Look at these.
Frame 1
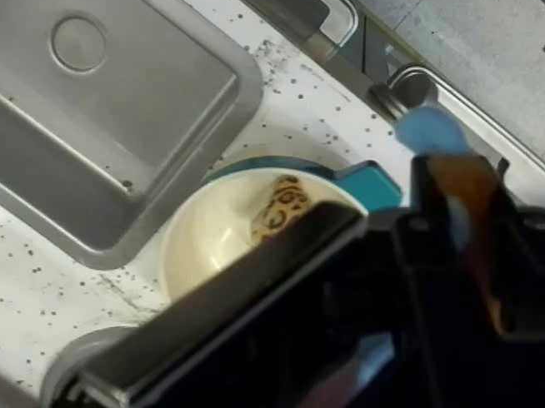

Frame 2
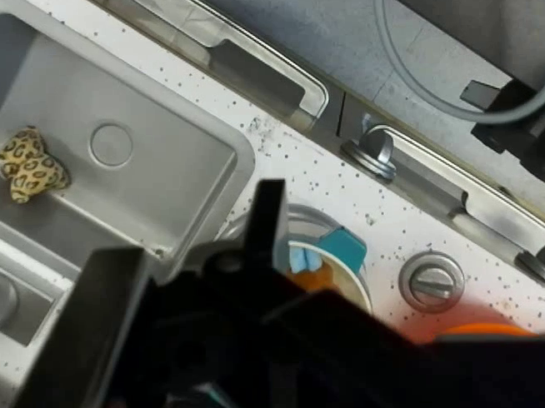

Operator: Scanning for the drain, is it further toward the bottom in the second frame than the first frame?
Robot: Yes
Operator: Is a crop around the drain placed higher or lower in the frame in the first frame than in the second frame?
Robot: Higher
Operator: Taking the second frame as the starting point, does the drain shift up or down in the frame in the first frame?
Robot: Up
